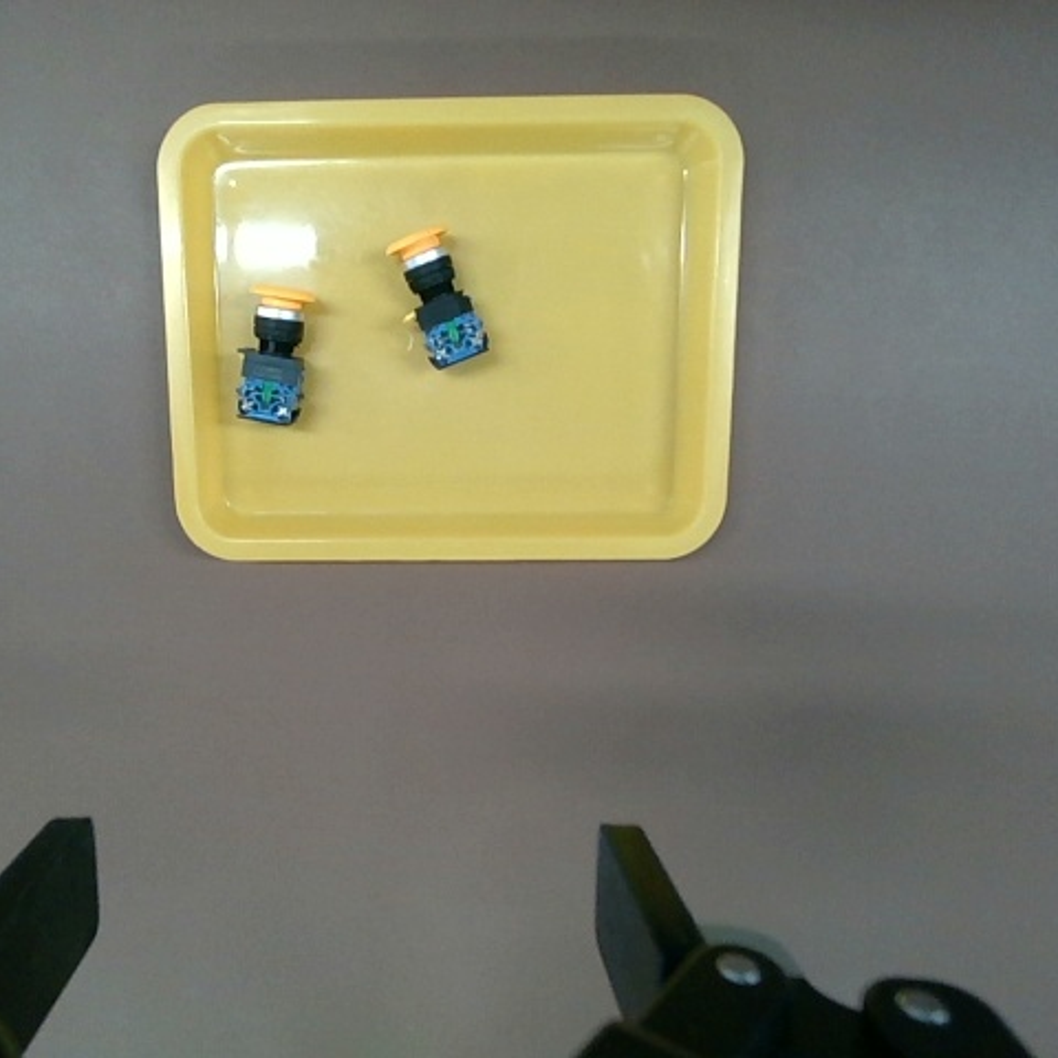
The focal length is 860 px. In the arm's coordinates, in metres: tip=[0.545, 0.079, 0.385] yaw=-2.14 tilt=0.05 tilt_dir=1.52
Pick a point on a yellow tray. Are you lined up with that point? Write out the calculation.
Yellow tray: pixel (574, 441)
Where the gripper would land: (415, 543)
Error right in the image ≈ 0.100 m
Error up in the image ≈ 0.061 m
Image right, in the arm's axes = (cos(yaw), sin(yaw)) = (cos(-2.14), sin(-2.14)) = (-0.539, -0.842)
Image up, in the arm's axes = (-sin(yaw), cos(yaw)) = (0.842, -0.539)
Move = error right · image right + error up · image up = 0.100 · (-0.539, -0.842) + 0.061 · (0.842, -0.539) = (-0.003, -0.117) m
Target = tip + move = (0.545, 0.079) + (-0.003, -0.117) = (0.542, -0.038) m
Distance to move = √((-0.003)² + (-0.117)²) = 0.117 m
Lined up (within 0.02 m)? 0.117 ≥ 0.02, so no
